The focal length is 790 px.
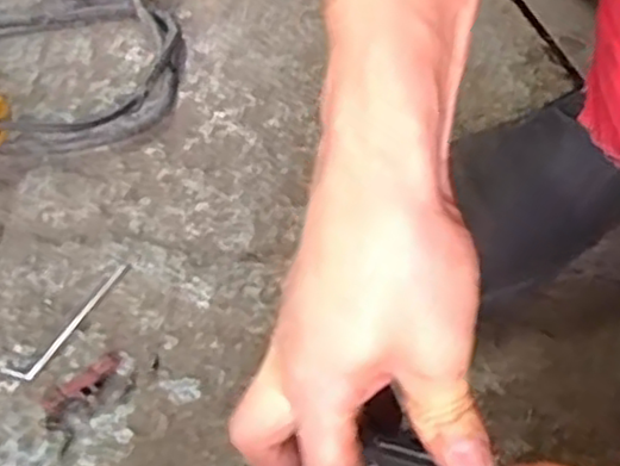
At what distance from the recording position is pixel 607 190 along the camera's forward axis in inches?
15.96

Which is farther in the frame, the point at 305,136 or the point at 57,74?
the point at 57,74

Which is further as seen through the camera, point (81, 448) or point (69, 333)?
point (69, 333)

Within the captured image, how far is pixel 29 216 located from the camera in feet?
1.733

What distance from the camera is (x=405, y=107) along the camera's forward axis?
26.5 centimetres

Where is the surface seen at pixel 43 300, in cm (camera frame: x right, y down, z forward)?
(-15.3, 3.9, 47.8)

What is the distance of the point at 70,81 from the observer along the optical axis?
0.639 m

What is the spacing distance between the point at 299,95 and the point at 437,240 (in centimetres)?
34.4

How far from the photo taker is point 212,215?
512 millimetres

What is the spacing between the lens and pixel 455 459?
0.986 feet

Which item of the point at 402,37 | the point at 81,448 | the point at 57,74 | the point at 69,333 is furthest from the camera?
the point at 57,74

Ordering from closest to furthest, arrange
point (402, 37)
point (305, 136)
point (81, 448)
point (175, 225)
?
point (402, 37), point (81, 448), point (175, 225), point (305, 136)

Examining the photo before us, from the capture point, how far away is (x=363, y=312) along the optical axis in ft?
0.893

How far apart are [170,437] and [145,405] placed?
0.025 m

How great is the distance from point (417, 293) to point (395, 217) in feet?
0.089

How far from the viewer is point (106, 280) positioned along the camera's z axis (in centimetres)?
47.8

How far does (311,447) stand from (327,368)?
0.040 metres

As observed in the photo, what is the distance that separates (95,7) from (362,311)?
21.01 inches

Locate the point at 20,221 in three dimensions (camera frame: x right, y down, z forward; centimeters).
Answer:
(-18.3, -0.8, 52.5)

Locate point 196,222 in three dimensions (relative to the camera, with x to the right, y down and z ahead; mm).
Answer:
(-70, -7, 508)

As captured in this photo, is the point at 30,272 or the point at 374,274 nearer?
the point at 374,274

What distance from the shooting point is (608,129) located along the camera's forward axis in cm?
33.5

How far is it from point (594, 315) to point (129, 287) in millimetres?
265
